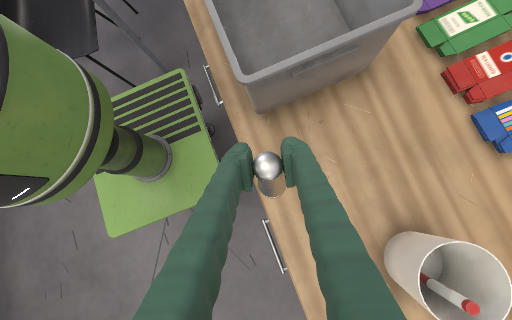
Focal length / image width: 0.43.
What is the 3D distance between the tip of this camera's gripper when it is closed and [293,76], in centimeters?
21.6

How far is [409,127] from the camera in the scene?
482 mm

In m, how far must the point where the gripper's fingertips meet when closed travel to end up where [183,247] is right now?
0.146

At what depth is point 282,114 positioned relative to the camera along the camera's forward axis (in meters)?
0.519

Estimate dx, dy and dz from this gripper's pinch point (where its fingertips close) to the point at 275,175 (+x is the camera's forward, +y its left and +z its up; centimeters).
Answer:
(-1.6, -0.7, -1.4)

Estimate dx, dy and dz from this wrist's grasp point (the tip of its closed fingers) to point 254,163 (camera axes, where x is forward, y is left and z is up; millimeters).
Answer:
(-11, 13, -3)

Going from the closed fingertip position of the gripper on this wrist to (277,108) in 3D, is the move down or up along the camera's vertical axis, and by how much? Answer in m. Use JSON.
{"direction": "up", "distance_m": 0.119}

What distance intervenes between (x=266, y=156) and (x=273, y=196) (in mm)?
127

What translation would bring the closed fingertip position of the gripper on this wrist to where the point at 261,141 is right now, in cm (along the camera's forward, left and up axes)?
(28.2, -0.1, 4.2)

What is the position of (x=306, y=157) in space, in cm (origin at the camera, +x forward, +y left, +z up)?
(18.4, -4.1, 0.2)

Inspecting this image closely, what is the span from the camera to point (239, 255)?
4.377 ft

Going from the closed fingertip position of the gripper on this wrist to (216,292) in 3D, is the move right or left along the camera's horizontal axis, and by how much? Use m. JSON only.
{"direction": "left", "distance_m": 0.029}

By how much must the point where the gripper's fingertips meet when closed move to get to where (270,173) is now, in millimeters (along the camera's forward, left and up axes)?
(-17, -2, -12)

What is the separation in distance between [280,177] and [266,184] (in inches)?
0.69

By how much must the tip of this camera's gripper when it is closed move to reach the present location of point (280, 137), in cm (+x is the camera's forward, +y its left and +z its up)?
(27.9, -4.4, 5.1)

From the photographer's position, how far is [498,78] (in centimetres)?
46.1

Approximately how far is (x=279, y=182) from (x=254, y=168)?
57 mm

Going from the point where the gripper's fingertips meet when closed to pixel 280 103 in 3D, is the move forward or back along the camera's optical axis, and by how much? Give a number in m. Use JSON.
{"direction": "forward", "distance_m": 0.269}

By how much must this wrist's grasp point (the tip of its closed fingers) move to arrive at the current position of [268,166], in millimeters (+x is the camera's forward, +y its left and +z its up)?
(-15, 0, -6)

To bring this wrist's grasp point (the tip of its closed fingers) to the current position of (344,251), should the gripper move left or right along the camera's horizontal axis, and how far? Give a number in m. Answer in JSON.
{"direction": "right", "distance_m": 0.022}
